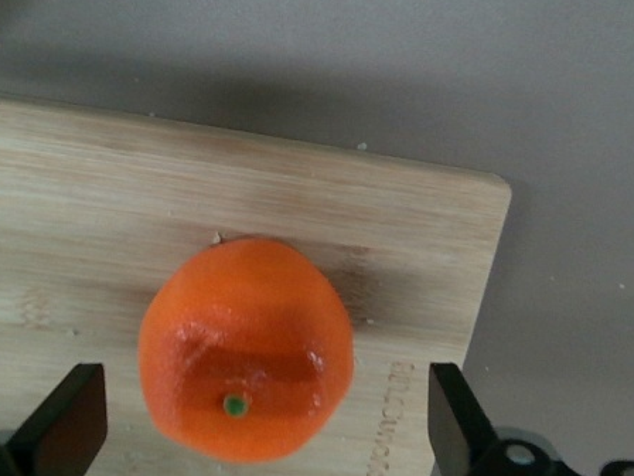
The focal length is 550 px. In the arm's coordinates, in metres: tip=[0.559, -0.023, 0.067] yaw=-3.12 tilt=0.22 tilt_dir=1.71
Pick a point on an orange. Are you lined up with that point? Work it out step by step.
Orange: pixel (246, 332)
Spot straight below the gripper: (268, 372)
Gap right in the picture ~ -0.006 m
Gap up in the picture ~ 0.012 m
Picture right, in the arm's axes = (cos(yaw), sin(yaw)) = (cos(-3.12), sin(-3.12)) = (-1.000, -0.022)
Picture up, in the arm's axes = (-sin(yaw), cos(yaw)) = (0.022, -1.000)
Move = gap right * picture right + gap up * picture up = -0.006 * (-1.000, -0.022) + 0.012 * (0.022, -1.000) = (0.006, -0.012) m
Target = tip + move = (0.559, -0.023) + (0.006, -0.012) = (0.565, -0.035) m
Length of the move = sqrt(0.006**2 + (-0.012)**2) = 0.013 m
Lined up (within 0.02 m)? 0.013 < 0.02, so yes
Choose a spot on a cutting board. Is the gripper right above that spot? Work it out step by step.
Cutting board: pixel (45, 218)
Spot straight below the gripper: (268, 372)
Gap right in the picture ~ -0.085 m
Gap up in the picture ~ 0.029 m
Picture right, in the arm's axes = (cos(yaw), sin(yaw)) = (cos(-3.12), sin(-3.12)) = (-1.000, -0.022)
Picture up, in the arm's axes = (-sin(yaw), cos(yaw)) = (0.022, -1.000)
Move = gap right * picture right + gap up * picture up = -0.085 * (-1.000, -0.022) + 0.029 * (0.022, -1.000) = (0.086, -0.027) m
Target = tip + move = (0.559, -0.023) + (0.086, -0.027) = (0.645, -0.050) m
Length of the move = sqrt(0.086**2 + (-0.027)**2) = 0.090 m
Lined up (within 0.02 m)? 0.090 >= 0.02, so no
